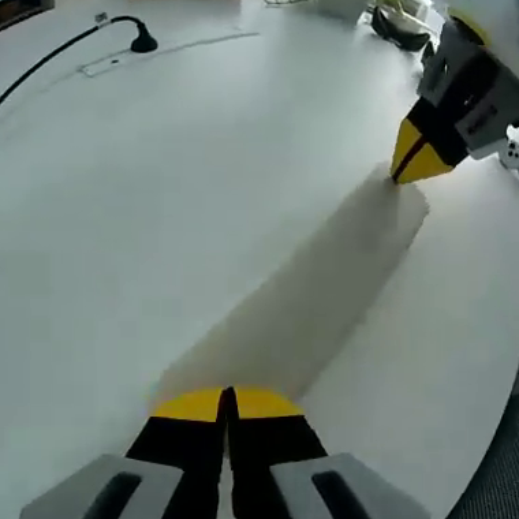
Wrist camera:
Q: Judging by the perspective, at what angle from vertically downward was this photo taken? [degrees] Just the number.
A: 29
